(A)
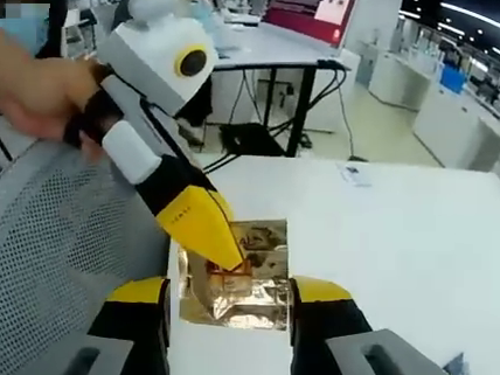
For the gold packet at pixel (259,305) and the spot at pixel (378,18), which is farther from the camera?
The spot at pixel (378,18)
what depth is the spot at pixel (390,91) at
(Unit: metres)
Approximately 2.957 m
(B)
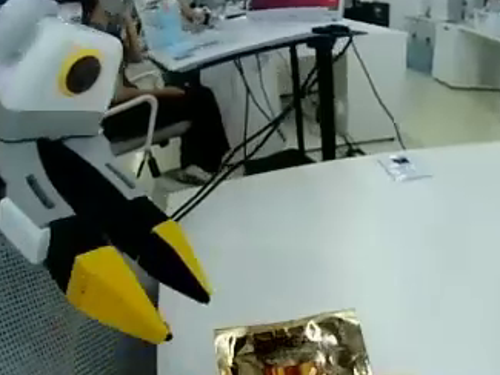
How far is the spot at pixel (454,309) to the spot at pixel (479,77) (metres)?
Approximately 3.722 m
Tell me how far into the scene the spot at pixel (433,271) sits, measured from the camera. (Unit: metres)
Approximately 0.259 m
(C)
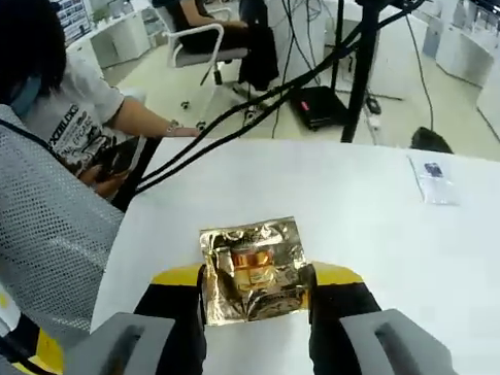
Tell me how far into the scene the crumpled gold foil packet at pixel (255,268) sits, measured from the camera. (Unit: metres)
Approximately 0.121 m
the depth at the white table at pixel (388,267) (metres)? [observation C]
Approximately 0.139 m
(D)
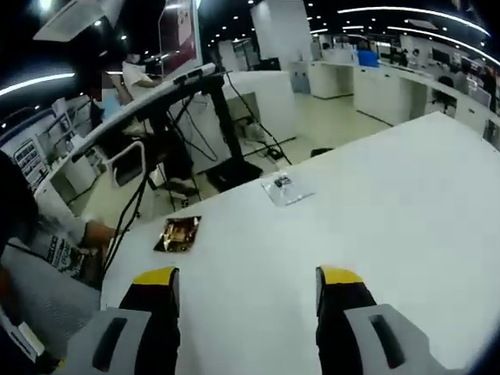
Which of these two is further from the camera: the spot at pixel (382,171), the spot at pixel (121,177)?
The spot at pixel (121,177)
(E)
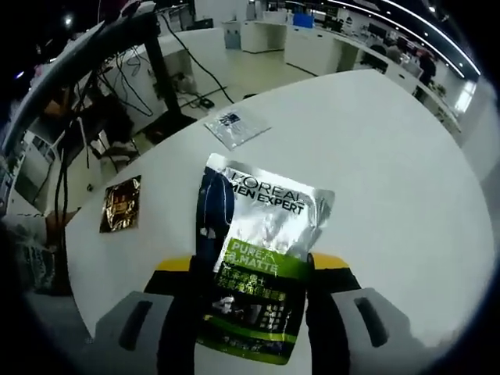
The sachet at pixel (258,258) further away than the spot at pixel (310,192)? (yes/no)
No
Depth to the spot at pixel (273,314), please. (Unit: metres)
Approximately 0.090 m
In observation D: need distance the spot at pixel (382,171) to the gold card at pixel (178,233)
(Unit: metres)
Approximately 0.327 m
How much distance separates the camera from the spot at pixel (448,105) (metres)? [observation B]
Approximately 2.531 m
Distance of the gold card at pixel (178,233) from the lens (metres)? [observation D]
Approximately 0.240 m
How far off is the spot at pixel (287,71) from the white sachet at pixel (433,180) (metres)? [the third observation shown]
Approximately 1.524 m
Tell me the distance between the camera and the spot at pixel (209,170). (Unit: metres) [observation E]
Approximately 0.159 m
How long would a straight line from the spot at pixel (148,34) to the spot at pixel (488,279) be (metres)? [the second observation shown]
Approximately 0.682 m
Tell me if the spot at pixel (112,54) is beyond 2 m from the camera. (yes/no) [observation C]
Yes
